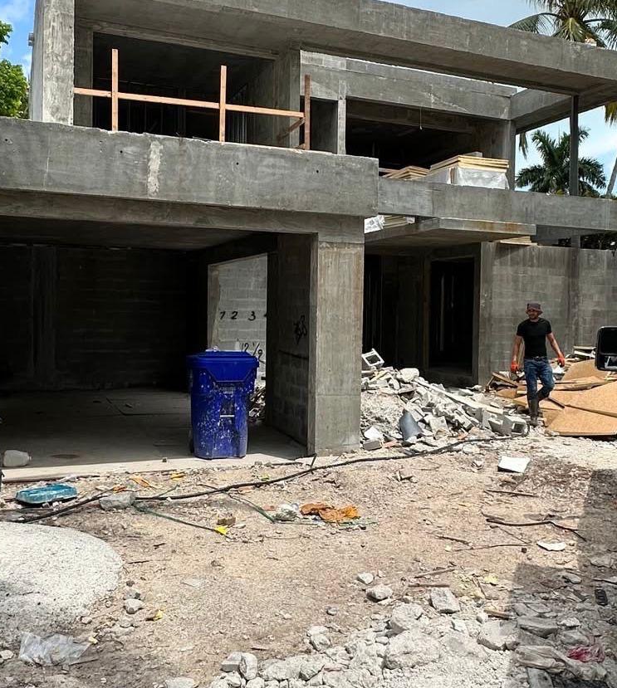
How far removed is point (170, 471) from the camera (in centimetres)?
848

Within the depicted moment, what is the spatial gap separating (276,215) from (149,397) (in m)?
6.78

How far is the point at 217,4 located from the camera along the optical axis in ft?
32.7

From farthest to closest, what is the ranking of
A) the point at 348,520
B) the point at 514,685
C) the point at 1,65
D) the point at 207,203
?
the point at 1,65 > the point at 207,203 > the point at 348,520 > the point at 514,685

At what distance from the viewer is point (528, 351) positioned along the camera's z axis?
11531 mm

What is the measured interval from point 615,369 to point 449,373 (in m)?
12.2

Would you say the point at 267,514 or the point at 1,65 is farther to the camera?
the point at 1,65

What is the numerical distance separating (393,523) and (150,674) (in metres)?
3.36

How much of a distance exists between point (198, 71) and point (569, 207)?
8.19 m

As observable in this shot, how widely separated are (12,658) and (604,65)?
14.3m

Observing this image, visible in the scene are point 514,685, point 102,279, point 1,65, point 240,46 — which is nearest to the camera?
point 514,685

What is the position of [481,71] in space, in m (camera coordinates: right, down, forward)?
(3.11, -4.91, 13.06)

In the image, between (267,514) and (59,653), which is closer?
(59,653)

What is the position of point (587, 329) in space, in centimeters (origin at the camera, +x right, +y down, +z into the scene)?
(627, -33, 1653)

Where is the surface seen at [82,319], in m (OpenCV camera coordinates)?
(-4.74, -0.52, 15.39)

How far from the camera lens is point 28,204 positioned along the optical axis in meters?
7.72

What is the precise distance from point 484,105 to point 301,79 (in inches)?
252

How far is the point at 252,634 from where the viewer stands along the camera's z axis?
451 centimetres

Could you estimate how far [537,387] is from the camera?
1281 cm

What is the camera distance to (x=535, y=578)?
220 inches

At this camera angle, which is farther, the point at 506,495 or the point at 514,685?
the point at 506,495

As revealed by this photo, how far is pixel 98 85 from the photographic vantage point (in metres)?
13.4

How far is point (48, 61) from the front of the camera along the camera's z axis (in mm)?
9366
